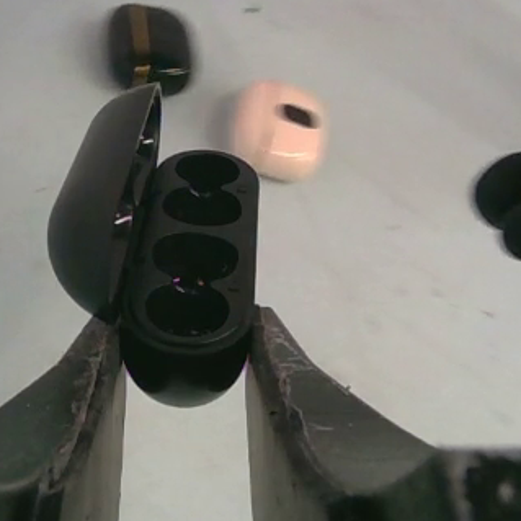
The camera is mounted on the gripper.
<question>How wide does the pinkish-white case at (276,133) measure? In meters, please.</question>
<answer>It's about 0.043 metres across.</answer>
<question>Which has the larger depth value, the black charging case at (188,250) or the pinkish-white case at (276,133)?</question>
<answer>The pinkish-white case is the more distant one.</answer>
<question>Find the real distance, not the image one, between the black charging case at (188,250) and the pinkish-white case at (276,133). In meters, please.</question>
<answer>Approximately 0.193 metres.</answer>
